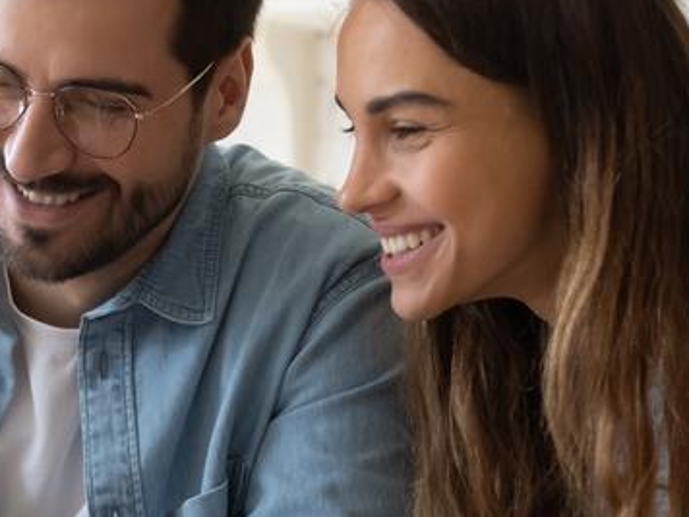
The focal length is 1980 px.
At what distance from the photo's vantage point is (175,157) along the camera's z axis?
58.7 inches

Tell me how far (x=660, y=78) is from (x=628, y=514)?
265 millimetres

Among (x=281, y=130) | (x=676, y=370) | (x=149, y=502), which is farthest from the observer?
(x=281, y=130)

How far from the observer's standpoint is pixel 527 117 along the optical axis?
4.05ft

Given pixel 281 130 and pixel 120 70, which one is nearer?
pixel 120 70

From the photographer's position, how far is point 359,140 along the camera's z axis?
4.16 ft

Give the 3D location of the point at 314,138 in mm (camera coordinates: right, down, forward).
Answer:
(-40, -158, 2612)

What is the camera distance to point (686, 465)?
1190 mm

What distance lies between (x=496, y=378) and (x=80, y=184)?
0.34 metres

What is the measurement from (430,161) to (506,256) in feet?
0.26

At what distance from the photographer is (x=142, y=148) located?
4.79 feet

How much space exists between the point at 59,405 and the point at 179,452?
111 mm

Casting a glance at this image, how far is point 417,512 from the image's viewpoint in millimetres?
1315

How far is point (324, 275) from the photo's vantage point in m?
1.43

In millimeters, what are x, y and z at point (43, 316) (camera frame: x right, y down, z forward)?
(-232, 45, 1515)

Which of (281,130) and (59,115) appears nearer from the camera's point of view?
(59,115)

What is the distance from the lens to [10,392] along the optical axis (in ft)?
4.82

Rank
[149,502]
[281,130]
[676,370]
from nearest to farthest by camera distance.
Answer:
1. [676,370]
2. [149,502]
3. [281,130]

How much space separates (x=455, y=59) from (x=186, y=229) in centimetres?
35

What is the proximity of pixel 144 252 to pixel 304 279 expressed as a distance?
0.50ft

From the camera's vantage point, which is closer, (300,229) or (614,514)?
(614,514)

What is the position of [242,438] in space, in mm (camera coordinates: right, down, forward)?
(-72, 128, 1402)

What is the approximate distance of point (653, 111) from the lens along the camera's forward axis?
1.22m
